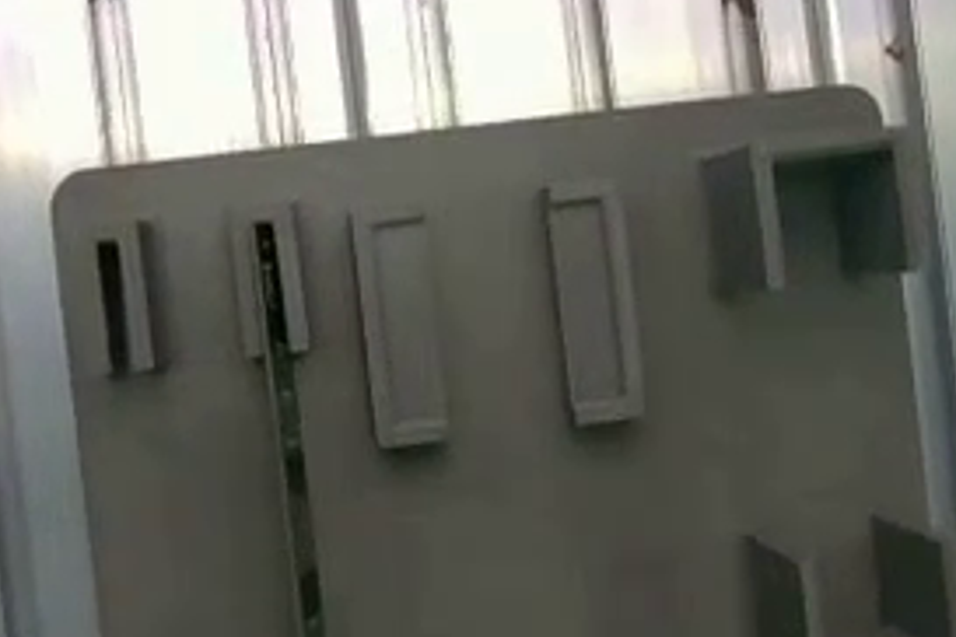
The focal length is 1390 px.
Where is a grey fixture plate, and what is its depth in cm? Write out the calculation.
Location: (562, 428)
Edges: (102, 603), (923, 504)
Apparent size = sqrt((923 - 102)**2 + (603 - 504)**2) = 827 px
Actual size ~ 20.5 cm
Distance from the camera = focal length * actual size / apparent size = 1390 * 20.5 / 827 = 34.5 cm
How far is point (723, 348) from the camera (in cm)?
34.2
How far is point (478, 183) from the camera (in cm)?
34.1
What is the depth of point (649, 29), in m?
0.351
